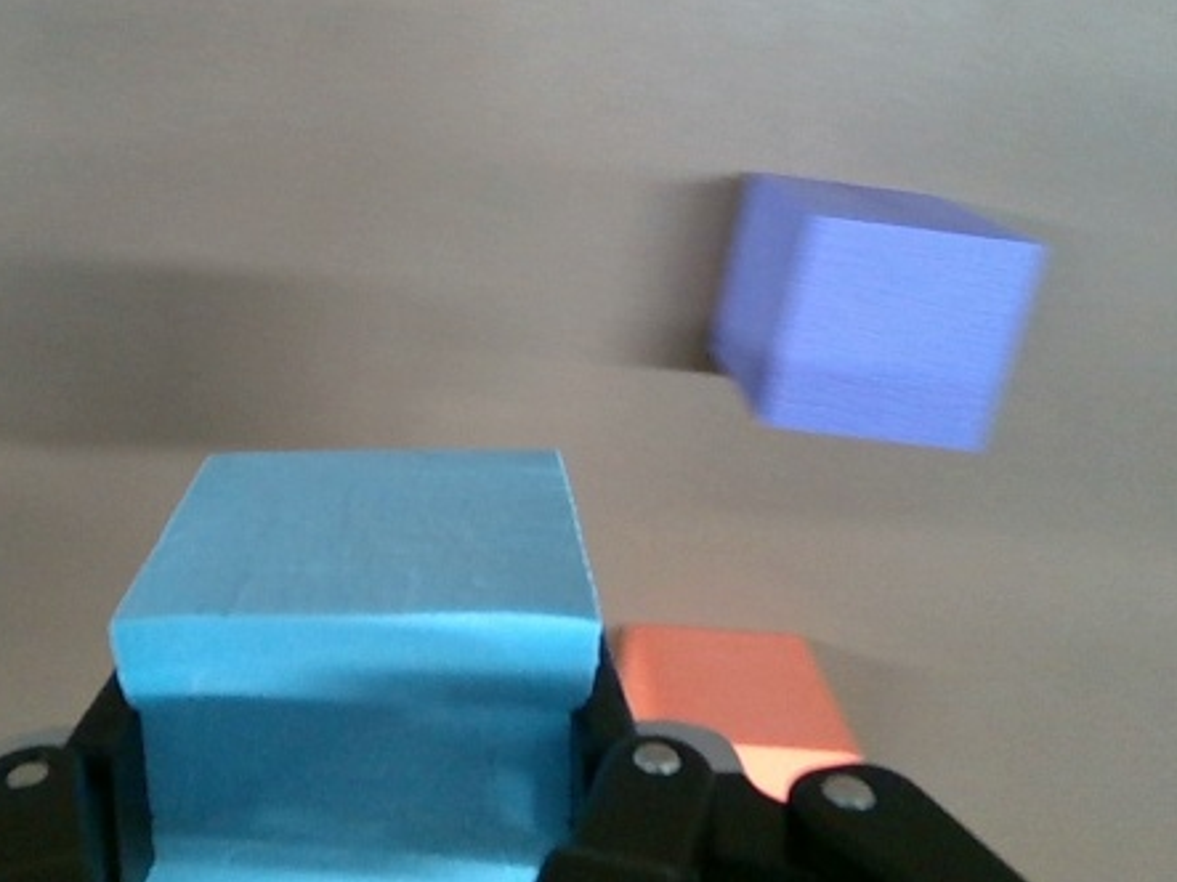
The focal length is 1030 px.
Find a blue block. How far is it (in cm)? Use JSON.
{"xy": [872, 312], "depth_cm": 26.9}
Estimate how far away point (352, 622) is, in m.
0.129
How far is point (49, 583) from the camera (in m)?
0.369
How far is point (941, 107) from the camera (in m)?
0.312
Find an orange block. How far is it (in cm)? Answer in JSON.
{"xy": [755, 686], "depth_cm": 34.4}
